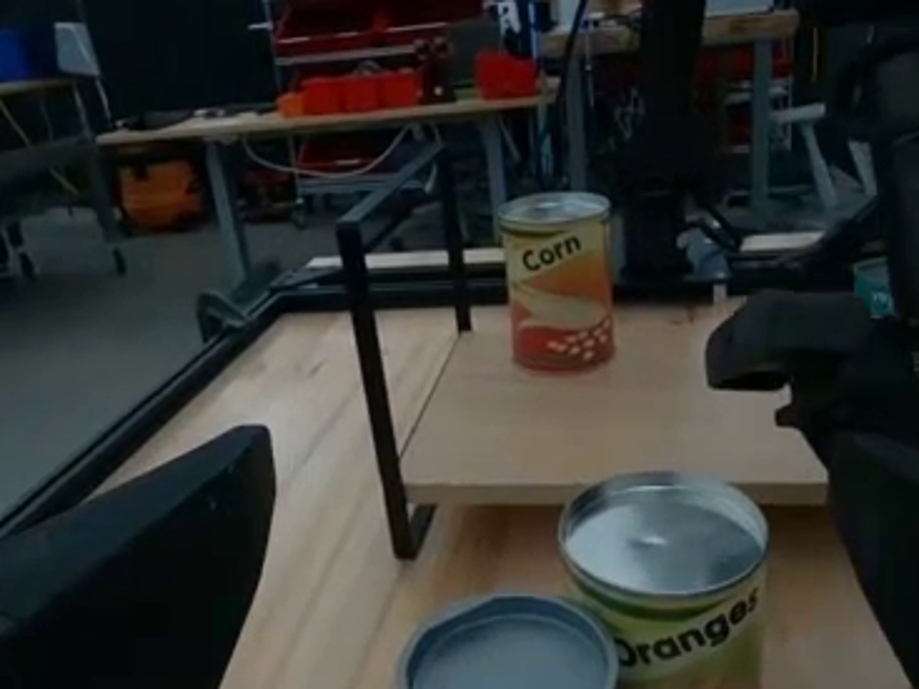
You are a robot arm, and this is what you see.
Query: If the grey lid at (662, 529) were removed, would the number of items to the right of the gripper, from the camera's view, go down? Return JSON.
Result: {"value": "yes"}
Query: If the wrist camera were remounted upside down, on which side of the grey lid would the gripper show up in its photos, left or right? Return JSON.
Result: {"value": "right"}
